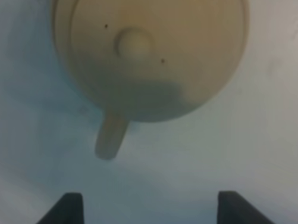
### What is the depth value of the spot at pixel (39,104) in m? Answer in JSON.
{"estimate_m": 0.254}

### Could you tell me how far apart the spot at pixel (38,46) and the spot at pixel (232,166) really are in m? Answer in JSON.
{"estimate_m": 0.156}

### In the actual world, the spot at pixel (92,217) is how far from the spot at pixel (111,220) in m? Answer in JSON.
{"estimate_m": 0.015}

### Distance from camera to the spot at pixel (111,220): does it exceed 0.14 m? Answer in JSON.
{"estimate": true}

